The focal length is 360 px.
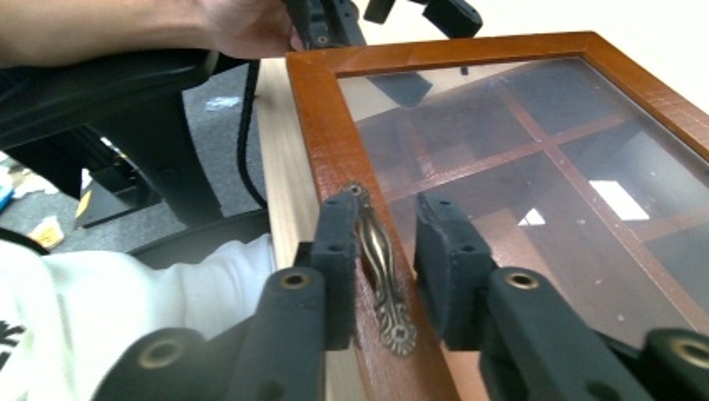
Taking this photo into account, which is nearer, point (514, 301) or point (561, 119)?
point (514, 301)

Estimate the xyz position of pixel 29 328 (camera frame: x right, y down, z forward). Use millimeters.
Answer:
(-218, 86, 243)

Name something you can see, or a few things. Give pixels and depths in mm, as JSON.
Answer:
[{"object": "brass handle", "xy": [393, 321], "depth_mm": 93}]

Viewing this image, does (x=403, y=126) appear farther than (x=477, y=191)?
Yes

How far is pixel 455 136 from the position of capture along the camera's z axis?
0.615 ft

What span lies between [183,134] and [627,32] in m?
0.440

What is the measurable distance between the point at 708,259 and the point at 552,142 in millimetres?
79

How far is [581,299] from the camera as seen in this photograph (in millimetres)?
127

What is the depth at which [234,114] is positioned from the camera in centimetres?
155.6

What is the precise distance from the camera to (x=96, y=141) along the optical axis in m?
1.243

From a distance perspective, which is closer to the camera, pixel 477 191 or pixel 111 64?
pixel 477 191

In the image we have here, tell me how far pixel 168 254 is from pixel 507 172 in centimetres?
43.0

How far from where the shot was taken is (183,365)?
5.4 centimetres

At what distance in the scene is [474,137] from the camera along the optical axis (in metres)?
0.188

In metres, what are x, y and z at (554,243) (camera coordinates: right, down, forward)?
(0.083, 0.018, 0.150)

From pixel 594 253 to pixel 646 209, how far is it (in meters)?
0.043

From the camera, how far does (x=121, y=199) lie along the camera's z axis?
4.491 feet

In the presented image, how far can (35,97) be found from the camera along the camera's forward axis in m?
0.323
